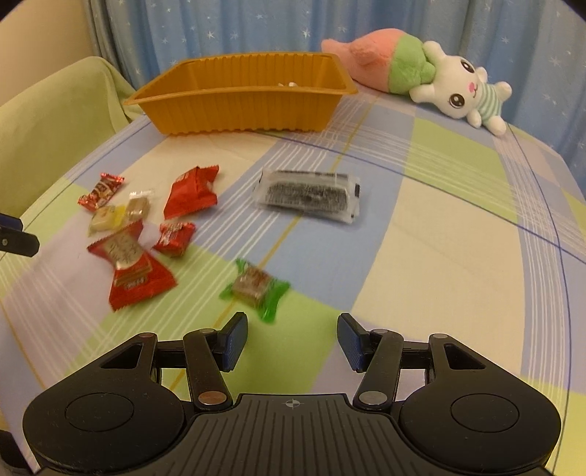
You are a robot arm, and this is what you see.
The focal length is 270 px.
<question>From the camera's viewpoint, is the green-wrapped sweet @ column 255, row 287 closer in than the plush rabbit toy @ column 449, row 82?</question>
<answer>yes</answer>
<question>What's the range from the camera to the grey sachet @ column 310, row 196 in inches? Digits only.</question>
<answer>8.6</answer>
<question>What is the distance between the camera and point column 513, row 339 in inches? Digits only.</question>
<answer>6.1</answer>
<question>Tell me how far into the scene point column 370, row 320 sits, measured from the camera. Use inches. Digits only.</question>
<answer>6.8</answer>
<question>Compare the depth of point column 89, row 188 and point column 474, row 135; which is closer to the camera?</question>
<answer>point column 89, row 188</answer>
<question>Point column 463, row 312 further away than the orange tray @ column 242, row 106?</question>
<answer>no</answer>
<question>Checking: how far is point column 451, row 219 from my camera right now in inches? Digits only.</question>
<answer>9.1</answer>
